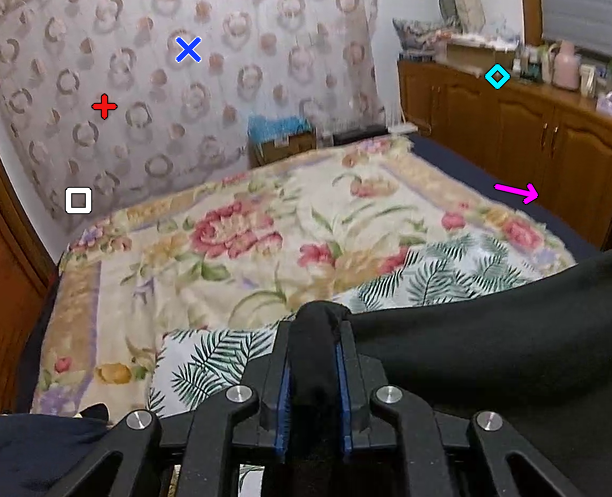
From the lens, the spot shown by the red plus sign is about 1.37 meters away.
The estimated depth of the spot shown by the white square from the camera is 1.55 meters.
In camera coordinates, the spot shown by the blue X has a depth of 1.41 meters.
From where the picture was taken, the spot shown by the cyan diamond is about 1.26 meters away.
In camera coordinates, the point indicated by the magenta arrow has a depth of 1.26 meters.
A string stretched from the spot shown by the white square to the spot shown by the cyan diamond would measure 2.32 meters.
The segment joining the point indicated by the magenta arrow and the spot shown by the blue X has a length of 1.85 meters.
